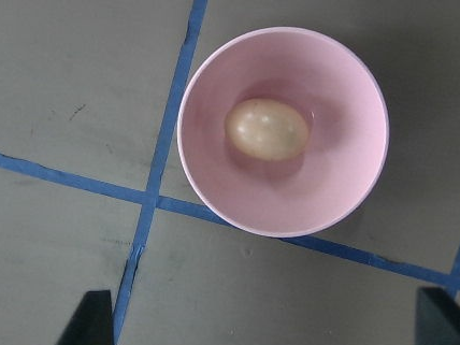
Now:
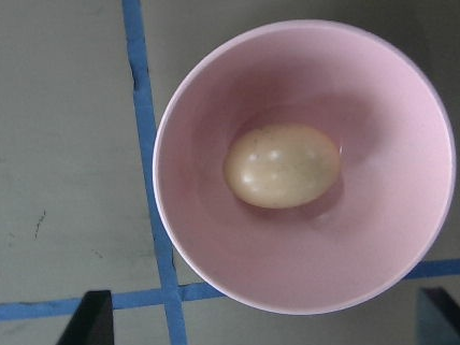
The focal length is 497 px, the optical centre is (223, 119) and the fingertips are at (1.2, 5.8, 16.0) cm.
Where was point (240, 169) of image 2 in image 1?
[238, 120]
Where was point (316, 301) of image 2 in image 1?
[256, 226]
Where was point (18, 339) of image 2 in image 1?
[23, 190]
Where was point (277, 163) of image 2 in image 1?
[265, 125]
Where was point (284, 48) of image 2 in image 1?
[299, 50]
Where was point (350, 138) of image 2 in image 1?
[319, 132]
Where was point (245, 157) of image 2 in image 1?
[245, 113]
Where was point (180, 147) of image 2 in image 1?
[203, 92]
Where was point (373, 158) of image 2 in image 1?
[330, 152]
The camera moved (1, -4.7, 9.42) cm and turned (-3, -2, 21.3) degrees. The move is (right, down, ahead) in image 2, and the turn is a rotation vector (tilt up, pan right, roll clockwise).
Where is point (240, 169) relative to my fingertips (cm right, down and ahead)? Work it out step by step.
Match in image 1: (238, 120)
Lens distortion: small
Corrected for the turn = (238, 120) rotated by (3, 2, -21.3) degrees = (250, 86)
Disparity in y = 86 − 169 = -83 px
Pixels from centre = 86 − 119 = -33 px
Depth = (focal length × move down − pixels from centre × move ahead) / disparity = (497 × (-4.7) − (-33) × 9.42) / (-83) = (-2335.9 − (-310.86)) / (-83) = -2025.04 / (-83) = 24.4 cm
Right of the camera = (x − centre x) × depth / focal length = (240 − 223) × 24.4 / 497 = 0.8 cm
Down from the camera = (y − centre y) × depth / focal length = (169 − 119) × 24.4 / 497 = 2.5 cm
From the fingertips = (right, down, depth) − fingertips = (0.8, 2.5, 24.4) − (1.2, 5.8, 16.0) = (-0.4, -3.3, 8.4) cm
Would closing now pinch that exact spot? no
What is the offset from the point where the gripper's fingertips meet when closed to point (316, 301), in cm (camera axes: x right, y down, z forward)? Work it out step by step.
Match in image 1: (256, 226)
Lens distortion: small
Corrected for the turn = (256, 226) rotated by (3, 2, -21.3) degrees = (304, 178)
Disparity in y = 178 − 301 = -123 px
Pixels from centre = 178 − 119 = 59 px
Depth = (focal length × move down − pixels from centre × move ahead) / disparity = (497 × (-4.7) − 59 × 9.42) / (-123) = (-2335.9 − 555.78) / (-123) = -2891.68 / (-123) = 23.5 cm
Right of the camera = (x − centre x) × depth / focal length = (316 − 223) × 23.5 / 497 = 4.4 cm
Down from the camera = (y − centre y) × depth / focal length = (301 − 119) × 23.5 / 497 = 8.6 cm
From the fingertips = (right, down, depth) − fingertips = (4.4, 8.6, 23.5) − (1.2, 5.8, 16.0) = (3.2, 2.8, 7.5) cm
Would closing now pinch that exact spot? no
